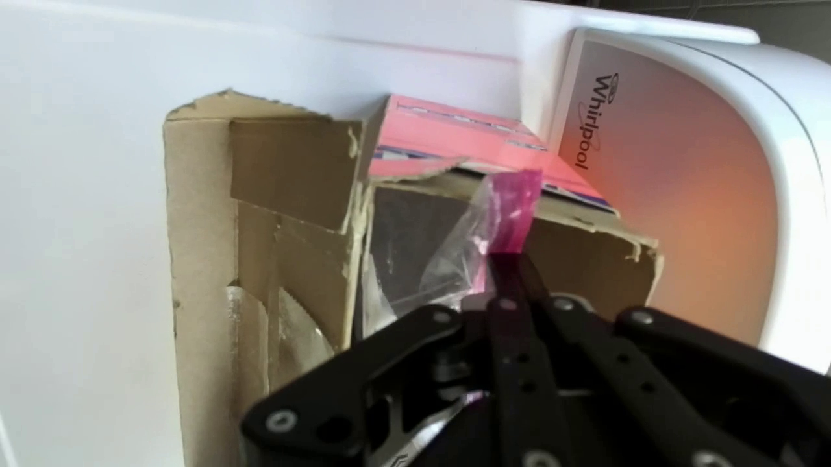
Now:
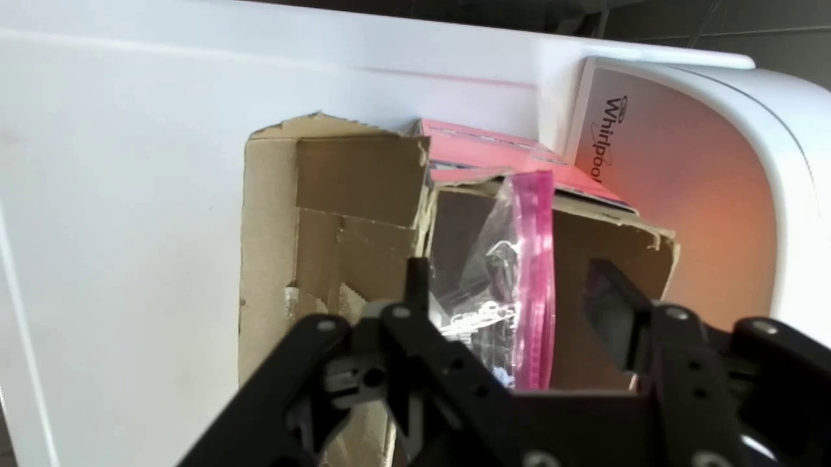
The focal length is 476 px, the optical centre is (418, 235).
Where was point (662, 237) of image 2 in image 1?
[643, 247]
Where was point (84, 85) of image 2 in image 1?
[12, 53]
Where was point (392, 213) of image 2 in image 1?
[323, 212]
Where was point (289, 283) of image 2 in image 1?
[231, 281]
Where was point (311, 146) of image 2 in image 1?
[244, 128]
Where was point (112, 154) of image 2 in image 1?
[50, 130]
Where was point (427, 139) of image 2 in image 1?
[358, 124]
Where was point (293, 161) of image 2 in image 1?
[225, 145]
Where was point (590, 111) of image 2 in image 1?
[578, 89]
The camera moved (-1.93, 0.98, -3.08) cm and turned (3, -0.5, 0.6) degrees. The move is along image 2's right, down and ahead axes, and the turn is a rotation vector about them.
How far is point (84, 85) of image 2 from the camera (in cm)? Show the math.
Same point in image 1: (12, 53)
Lens distortion: small
Corrected for the turn = (12, 53) rotated by (-3, 0.5, -0.6) degrees = (25, 86)
Shift in x = 25 − 84 = -59 px
Pixels from centre = 25 − 418 = -393 px
Depth = (focal length × move right − pixels from centre × move ahead) / shift = (476 × (-1.93) − (-393) × (-3.08)) / (-59) = (-918.68 − 1210.44) / (-59) = -2129.12 / (-59) = 36.1 cm
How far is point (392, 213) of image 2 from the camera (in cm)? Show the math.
Same point in image 1: (323, 212)
Lens distortion: small
Corrected for the turn = (323, 212) rotated by (-3, 0.5, -0.6) degrees = (327, 238)
Shift in x = 327 − 392 = -65 px
Pixels from centre = 327 − 418 = -91 px
Depth = (focal length × move right − pixels from centre × move ahead) / shift = (476 × (-1.93) − (-91) × (-3.08)) / (-65) = (-918.68 − 280.28) / (-65) = -1198.96 / (-65) = 18.4 cm
